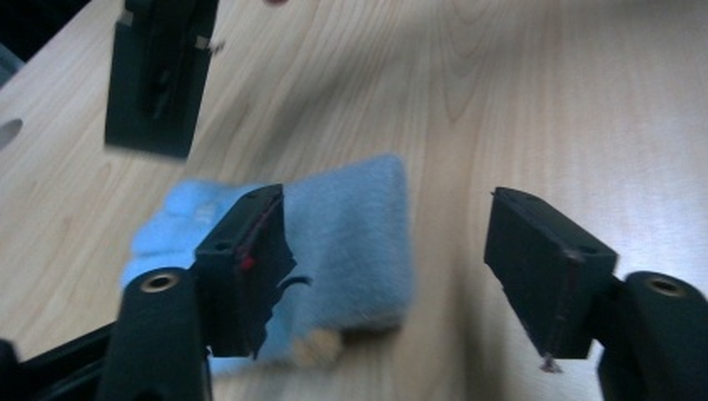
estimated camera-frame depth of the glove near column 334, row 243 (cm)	13.2
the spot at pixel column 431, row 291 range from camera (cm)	13.3
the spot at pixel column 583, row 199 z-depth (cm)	13.6
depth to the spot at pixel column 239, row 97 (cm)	23.9
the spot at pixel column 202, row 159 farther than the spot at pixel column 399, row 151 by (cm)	4.0
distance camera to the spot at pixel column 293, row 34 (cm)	26.3
